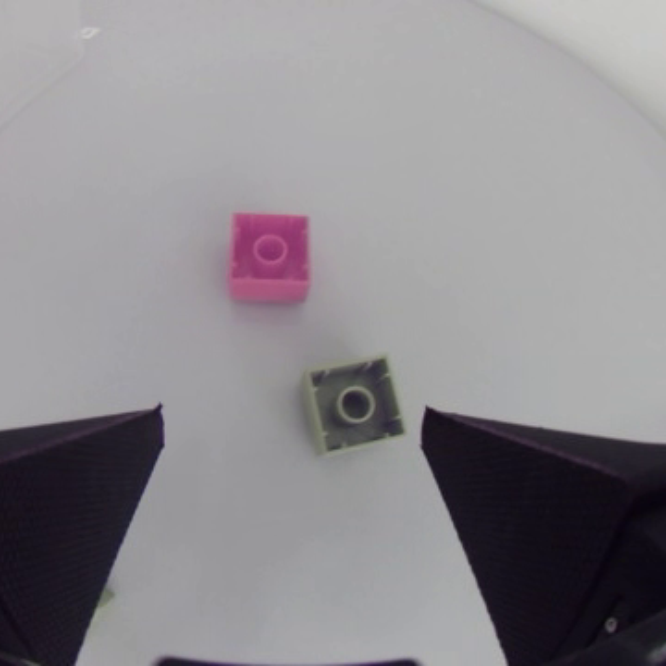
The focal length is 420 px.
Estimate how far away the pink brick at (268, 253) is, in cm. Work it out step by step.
Physical size ≈ 3.5 cm
Opposite edges: (268, 215), (268, 300)
Size in pixels = 300 - 215 = 85 px
Depth = focal length * physical size / size in pixels = 420 * 3.5 / 85 = 17.3 cm
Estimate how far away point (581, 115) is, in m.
0.268
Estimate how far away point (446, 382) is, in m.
0.174
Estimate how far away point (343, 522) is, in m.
0.149
